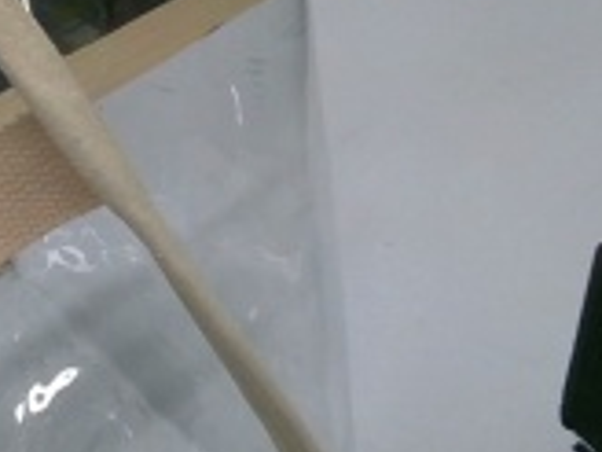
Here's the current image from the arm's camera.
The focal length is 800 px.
the spot at (269, 196) vs the spot at (12, 203) farther: the spot at (269, 196)
the spot at (409, 108) vs the spot at (442, 214) farther: the spot at (409, 108)
the spot at (236, 398) vs the spot at (530, 23) farther: the spot at (530, 23)
